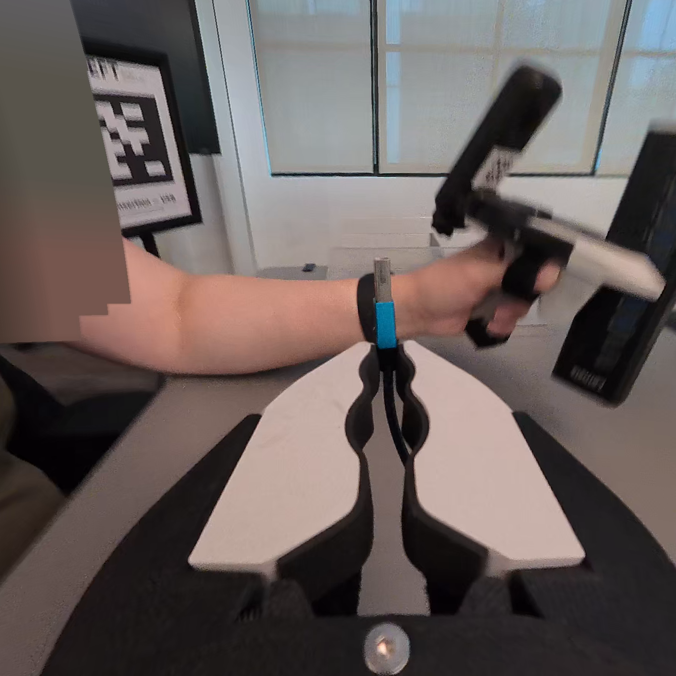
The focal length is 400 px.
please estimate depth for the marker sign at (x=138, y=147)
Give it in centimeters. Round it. The camera sees the marker sign at (x=138, y=147) at a depth of 85 centimeters.
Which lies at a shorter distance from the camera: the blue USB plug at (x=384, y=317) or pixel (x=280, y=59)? Comparing how far the blue USB plug at (x=384, y=317) and pixel (x=280, y=59) are from the camera, the nearer is the blue USB plug at (x=384, y=317).
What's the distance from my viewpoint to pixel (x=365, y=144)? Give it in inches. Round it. The range from the camera to pixel (x=365, y=144) is 109 inches.
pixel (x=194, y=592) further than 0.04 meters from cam yep
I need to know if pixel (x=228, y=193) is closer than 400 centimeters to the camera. yep
